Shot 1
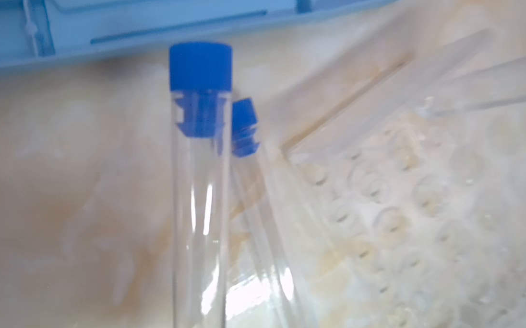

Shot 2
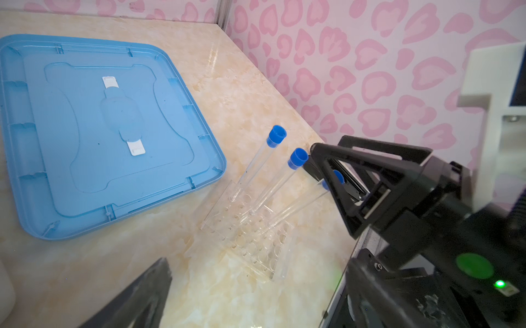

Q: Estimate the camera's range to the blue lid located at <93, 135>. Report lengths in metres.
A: Around 0.268 m
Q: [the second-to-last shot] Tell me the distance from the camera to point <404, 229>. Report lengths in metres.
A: Around 0.167 m
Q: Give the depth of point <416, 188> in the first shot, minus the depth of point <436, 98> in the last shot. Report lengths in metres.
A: -0.213 m
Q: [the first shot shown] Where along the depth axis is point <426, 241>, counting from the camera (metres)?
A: Around 0.172 m
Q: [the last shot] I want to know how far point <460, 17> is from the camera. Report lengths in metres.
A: Around 0.327 m
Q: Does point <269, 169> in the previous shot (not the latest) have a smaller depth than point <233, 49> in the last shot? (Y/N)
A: Y
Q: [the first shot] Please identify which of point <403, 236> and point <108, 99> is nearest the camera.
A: Point <108, 99>
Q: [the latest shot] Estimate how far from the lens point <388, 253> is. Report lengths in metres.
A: Around 0.132 m
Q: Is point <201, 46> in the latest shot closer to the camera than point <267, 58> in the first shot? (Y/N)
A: N
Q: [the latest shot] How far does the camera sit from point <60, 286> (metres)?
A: Around 0.186 m
